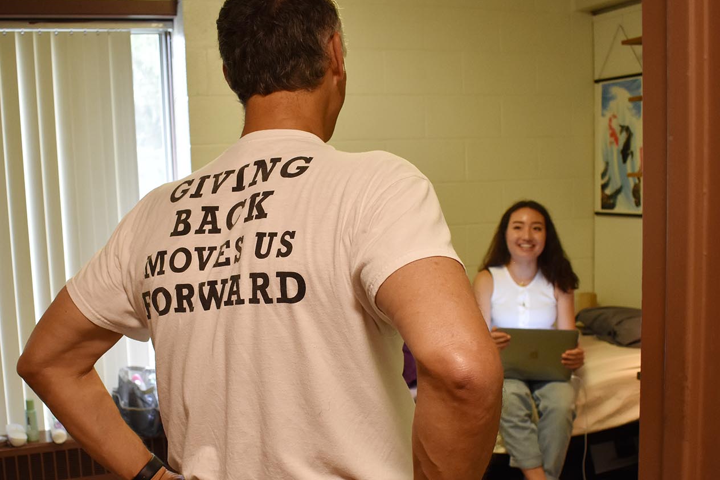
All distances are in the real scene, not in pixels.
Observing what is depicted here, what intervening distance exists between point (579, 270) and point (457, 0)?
1722 millimetres

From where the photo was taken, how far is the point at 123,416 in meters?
3.27

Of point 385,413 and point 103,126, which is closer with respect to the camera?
point 385,413

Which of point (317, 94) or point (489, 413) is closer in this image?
point (489, 413)

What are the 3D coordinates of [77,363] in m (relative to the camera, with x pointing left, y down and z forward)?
(0.47, 0.21, 1.25)

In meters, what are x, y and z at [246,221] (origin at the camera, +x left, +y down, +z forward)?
(0.15, -0.02, 1.00)

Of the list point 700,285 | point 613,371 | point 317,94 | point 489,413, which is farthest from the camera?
point 613,371

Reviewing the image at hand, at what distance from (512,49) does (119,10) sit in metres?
2.04

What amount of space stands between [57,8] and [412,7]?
1.69 metres

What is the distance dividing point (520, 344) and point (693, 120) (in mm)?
2490

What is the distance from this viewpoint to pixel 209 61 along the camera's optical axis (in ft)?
11.1

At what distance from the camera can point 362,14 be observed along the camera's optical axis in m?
3.73

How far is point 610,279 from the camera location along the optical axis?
14.5 feet

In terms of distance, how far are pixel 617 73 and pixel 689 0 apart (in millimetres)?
3793

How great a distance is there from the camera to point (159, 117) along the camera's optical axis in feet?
12.1

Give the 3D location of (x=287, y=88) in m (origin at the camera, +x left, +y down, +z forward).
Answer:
(0.11, -0.22, 1.10)

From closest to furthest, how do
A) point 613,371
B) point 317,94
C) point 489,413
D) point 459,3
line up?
point 489,413 < point 317,94 < point 613,371 < point 459,3

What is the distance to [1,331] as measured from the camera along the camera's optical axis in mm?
3361

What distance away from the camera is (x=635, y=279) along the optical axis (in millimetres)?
4217

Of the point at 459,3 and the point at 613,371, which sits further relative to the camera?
the point at 459,3

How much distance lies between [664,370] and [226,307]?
542 mm

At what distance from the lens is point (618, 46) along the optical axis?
13.7 ft

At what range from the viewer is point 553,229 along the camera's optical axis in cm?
341
